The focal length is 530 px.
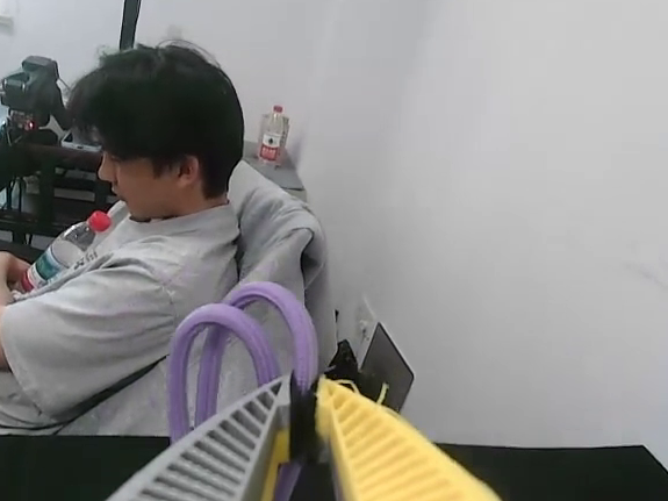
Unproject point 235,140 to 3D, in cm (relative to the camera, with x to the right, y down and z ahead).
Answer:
(-14.7, -16.5, 78.4)

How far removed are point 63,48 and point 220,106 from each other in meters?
1.626

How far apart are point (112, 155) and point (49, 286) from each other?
0.217 m

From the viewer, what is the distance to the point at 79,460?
52.2cm

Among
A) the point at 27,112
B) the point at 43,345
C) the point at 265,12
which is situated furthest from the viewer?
the point at 265,12

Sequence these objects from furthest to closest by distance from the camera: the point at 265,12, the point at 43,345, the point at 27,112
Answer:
the point at 265,12
the point at 27,112
the point at 43,345

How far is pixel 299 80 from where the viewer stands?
2031mm

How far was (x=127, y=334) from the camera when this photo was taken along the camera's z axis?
0.667 m

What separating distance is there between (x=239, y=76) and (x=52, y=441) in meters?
1.720

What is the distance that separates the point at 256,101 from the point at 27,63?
3.199 ft

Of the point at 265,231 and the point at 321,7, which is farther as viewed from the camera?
the point at 321,7

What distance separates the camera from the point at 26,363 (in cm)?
66.1

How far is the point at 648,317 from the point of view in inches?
22.31

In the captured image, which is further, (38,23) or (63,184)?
(38,23)

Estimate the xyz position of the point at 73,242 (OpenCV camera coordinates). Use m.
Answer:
(-0.446, -0.014, 0.905)

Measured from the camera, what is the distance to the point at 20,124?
115.4 centimetres

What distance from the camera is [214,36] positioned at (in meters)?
1.971

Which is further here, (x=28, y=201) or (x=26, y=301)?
(x=28, y=201)

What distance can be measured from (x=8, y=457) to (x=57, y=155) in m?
0.859

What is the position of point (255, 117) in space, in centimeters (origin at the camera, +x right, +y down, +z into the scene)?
(-31.4, -52.6, 208.2)

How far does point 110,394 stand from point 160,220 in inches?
9.82

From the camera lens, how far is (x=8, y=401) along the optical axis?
69.2 centimetres

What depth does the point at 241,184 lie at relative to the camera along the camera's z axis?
0.915 m
